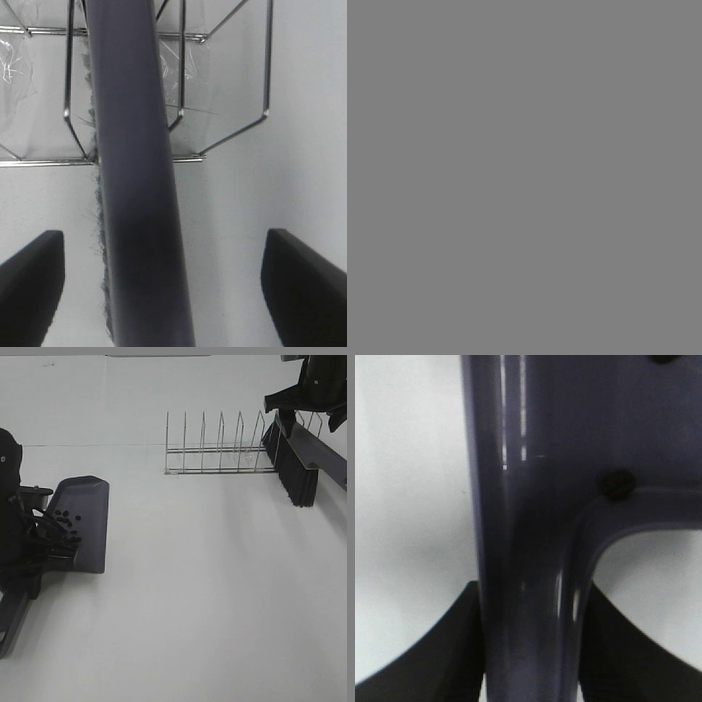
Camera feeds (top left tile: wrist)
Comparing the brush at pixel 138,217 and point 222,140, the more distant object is point 222,140.
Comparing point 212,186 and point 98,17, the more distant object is point 212,186.
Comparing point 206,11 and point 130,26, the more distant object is point 206,11.
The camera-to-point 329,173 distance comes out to 26.9 cm.
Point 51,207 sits 23.6 cm from the camera.
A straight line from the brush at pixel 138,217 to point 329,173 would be 18.3 cm long.
